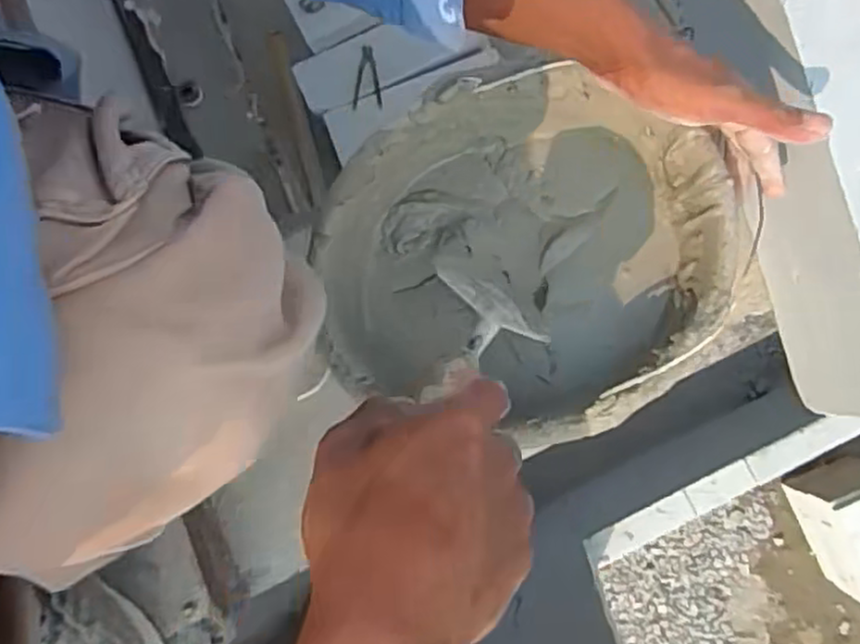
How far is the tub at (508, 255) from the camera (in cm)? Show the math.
Opposite edges: (311, 253), (755, 253)
Real span ~ 31.8 cm
Apparent span = 755 - 311 = 444 px
Focal length ~ 700 px
Distance = focal length * real span / apparent span = 700 * 31.8 / 444 = 50.1 cm
